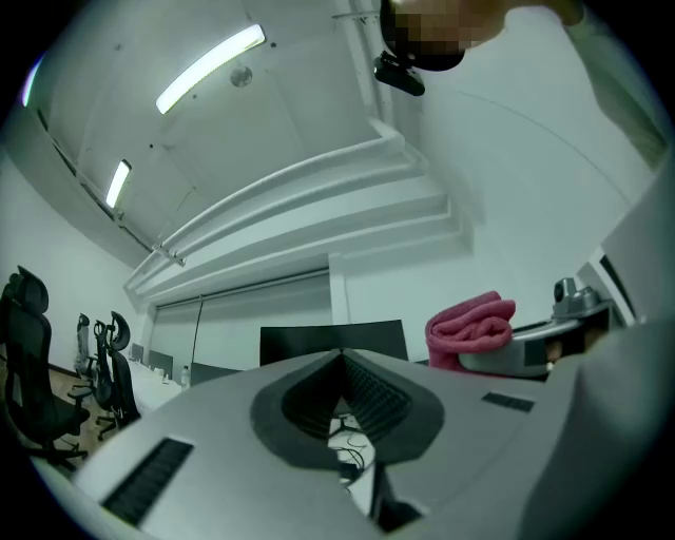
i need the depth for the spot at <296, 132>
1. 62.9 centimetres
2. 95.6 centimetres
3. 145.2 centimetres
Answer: 3
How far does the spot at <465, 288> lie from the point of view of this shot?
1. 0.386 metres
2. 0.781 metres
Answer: 2
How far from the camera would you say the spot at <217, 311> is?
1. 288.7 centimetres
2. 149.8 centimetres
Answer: 2
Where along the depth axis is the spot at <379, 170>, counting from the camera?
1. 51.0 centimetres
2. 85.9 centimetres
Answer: 2
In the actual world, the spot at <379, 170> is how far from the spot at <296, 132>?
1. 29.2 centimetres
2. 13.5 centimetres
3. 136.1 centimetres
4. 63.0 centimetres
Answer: 3
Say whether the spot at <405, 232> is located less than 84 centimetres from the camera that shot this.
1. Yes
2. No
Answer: 2
